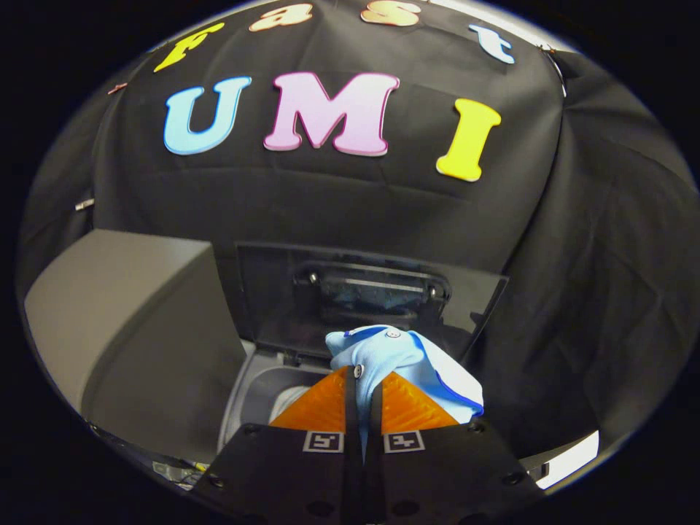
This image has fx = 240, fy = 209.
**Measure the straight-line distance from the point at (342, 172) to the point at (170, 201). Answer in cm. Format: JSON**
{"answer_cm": 66.0}

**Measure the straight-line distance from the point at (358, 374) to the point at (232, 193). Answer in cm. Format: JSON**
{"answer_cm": 76.8}

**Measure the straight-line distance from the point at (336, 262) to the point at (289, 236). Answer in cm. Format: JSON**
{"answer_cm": 53.1}

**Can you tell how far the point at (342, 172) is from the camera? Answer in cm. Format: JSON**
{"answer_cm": 65.2}

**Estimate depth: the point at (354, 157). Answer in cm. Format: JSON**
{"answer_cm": 62.2}

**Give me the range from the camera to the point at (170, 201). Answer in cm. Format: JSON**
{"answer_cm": 68.5}

